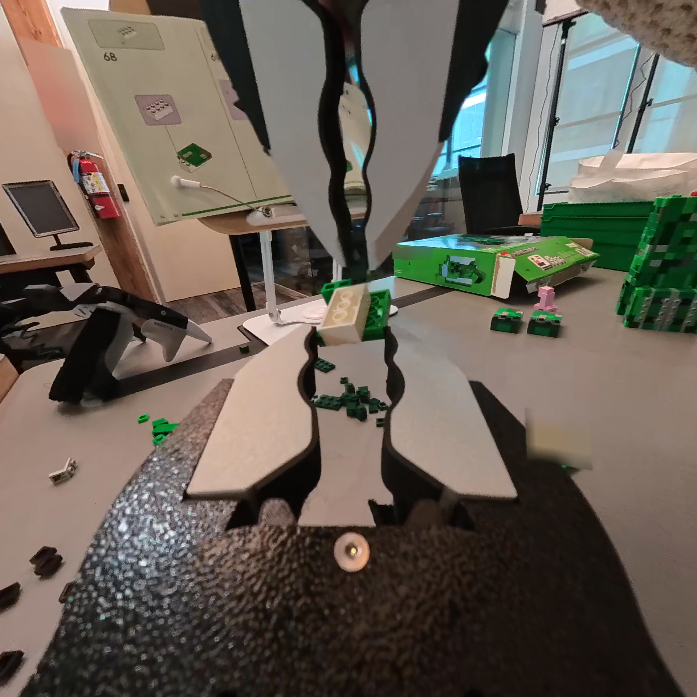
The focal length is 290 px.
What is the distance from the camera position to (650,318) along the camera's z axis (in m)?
0.35

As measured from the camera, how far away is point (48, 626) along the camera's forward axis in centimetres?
13.7

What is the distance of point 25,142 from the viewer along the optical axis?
235.8 cm

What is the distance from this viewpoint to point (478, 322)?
0.42 m

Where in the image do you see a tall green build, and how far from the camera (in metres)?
(667, 279), 0.343 metres

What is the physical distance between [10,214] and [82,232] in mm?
482

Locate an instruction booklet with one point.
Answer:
(181,124)

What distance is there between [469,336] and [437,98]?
32.7 centimetres

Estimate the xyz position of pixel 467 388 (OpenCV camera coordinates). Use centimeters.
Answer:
(3.7, 1.2, 9.1)

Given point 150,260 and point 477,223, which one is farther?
point 150,260

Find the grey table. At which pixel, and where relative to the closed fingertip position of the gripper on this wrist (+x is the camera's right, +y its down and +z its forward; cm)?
(565, 377), offset (21.0, 3.7, 14.0)

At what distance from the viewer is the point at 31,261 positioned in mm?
1099

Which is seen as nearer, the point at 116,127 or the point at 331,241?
the point at 331,241

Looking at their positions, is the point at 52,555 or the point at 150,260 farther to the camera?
the point at 150,260

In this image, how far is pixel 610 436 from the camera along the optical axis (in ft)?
0.70

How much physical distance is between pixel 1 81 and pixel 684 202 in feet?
13.15

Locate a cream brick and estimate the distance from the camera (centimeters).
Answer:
(345,315), 12.3 centimeters

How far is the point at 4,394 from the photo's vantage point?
340 millimetres

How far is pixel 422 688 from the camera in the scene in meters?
0.04

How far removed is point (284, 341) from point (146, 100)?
327 millimetres

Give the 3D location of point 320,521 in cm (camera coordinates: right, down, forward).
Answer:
(-1.6, 10.2, 17.3)

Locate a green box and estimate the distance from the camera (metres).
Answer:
(471, 264), 0.523 metres

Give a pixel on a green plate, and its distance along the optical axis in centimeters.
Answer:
[377, 313], 13.5 centimeters
